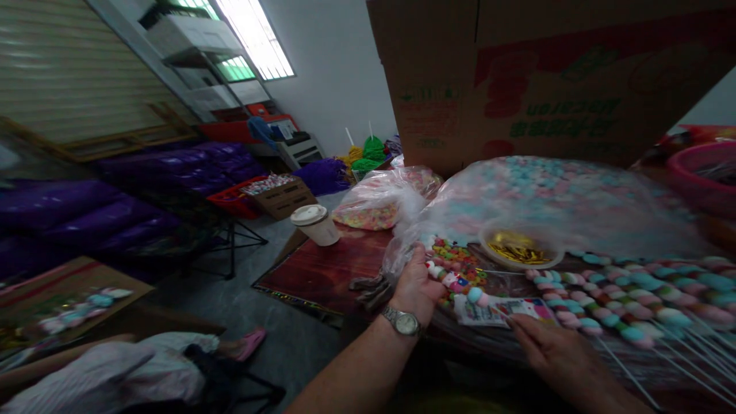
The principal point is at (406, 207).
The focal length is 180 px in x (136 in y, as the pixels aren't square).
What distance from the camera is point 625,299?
0.306 metres

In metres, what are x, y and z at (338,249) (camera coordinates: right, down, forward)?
(-0.191, 0.156, 0.517)

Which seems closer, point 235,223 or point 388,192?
point 388,192

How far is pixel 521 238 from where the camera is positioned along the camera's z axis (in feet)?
1.421

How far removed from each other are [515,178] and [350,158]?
1934mm

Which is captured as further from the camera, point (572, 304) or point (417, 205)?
point (417, 205)

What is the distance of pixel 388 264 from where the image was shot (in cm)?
33.5

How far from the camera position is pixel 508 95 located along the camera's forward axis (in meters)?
0.470

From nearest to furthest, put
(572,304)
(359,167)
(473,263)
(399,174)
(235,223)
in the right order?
1. (572,304)
2. (473,263)
3. (399,174)
4. (235,223)
5. (359,167)

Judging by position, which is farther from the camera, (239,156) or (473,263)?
(239,156)

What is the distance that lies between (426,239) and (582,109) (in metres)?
0.570

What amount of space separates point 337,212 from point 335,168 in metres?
1.608

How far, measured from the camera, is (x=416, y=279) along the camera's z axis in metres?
0.264

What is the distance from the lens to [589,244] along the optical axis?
40.4 centimetres

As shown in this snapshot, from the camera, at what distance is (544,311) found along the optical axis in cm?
30.8

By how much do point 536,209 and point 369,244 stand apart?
0.451 metres

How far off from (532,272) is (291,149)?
2605 mm

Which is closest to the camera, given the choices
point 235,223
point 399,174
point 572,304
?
point 572,304

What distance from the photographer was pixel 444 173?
2.461 feet

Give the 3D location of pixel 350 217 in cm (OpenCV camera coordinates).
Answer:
(-18.4, 4.7, 60.3)

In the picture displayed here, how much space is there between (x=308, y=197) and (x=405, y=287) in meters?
1.795

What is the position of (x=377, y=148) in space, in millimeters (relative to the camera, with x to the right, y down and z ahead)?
(-313, -828, 1951)

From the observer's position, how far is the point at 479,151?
62.9cm
